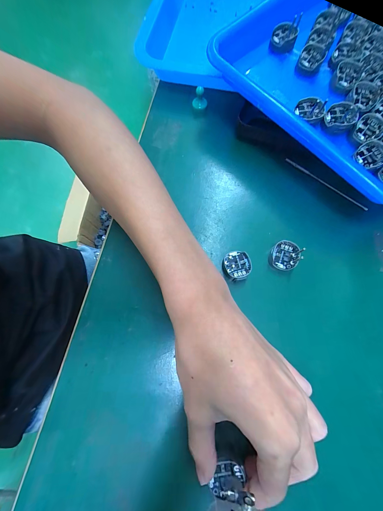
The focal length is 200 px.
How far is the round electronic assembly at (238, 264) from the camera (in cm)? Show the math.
Edges: (237, 250), (237, 281)
Actual span ~ 2.9 cm
Span in the image = 281 - 250 = 31 px
Distance from the camera = focal length * actual span / span in the image = 200 * 2.9 / 31 = 18.7 cm
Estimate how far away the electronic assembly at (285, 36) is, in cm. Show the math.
Edges: (295, 15), (284, 53)
Actual span ~ 4.3 cm
Span in the image = sqrt((295 - 284)**2 + (53 - 15)**2) = 40 px
Distance from the camera = focal length * actual span / span in the image = 200 * 4.3 / 40 = 21.5 cm
